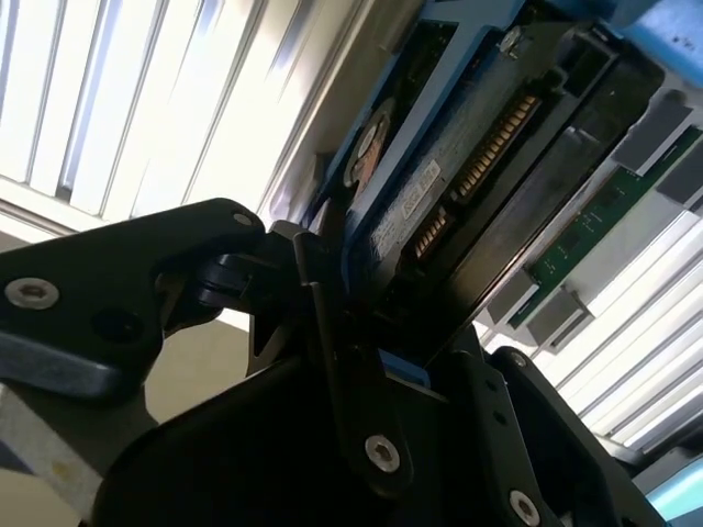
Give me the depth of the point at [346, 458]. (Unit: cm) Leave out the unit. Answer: 6.3
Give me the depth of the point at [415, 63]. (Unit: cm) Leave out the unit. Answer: 16.1
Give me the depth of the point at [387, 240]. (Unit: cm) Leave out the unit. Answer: 11.7
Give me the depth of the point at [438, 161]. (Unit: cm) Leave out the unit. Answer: 10.9
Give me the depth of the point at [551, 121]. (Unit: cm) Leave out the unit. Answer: 8.5
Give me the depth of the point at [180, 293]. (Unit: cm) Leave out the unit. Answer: 9.5
